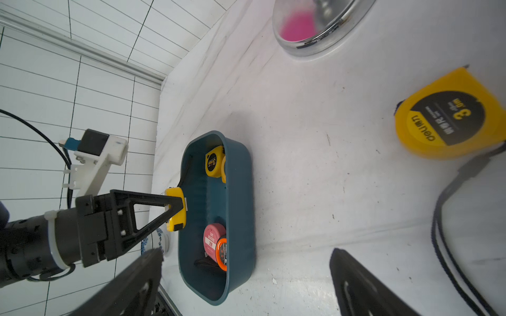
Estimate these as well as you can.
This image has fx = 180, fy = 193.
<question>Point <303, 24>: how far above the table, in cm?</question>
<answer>2.3 centimetres</answer>
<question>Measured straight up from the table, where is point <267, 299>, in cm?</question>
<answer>0.0 centimetres</answer>
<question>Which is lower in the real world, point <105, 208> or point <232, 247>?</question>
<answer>point <232, 247></answer>
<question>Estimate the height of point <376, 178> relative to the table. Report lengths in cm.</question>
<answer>0.0 centimetres</answer>
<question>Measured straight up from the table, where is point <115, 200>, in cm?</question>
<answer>19.1 centimetres</answer>
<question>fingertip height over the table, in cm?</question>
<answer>15.1 centimetres</answer>
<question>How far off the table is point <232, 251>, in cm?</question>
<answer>5.9 centimetres</answer>
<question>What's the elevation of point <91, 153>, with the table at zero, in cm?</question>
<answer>21.4 centimetres</answer>
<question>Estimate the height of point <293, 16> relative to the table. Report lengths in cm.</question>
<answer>2.4 centimetres</answer>
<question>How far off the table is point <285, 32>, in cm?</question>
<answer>2.3 centimetres</answer>
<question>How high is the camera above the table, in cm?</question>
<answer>22.1 centimetres</answer>
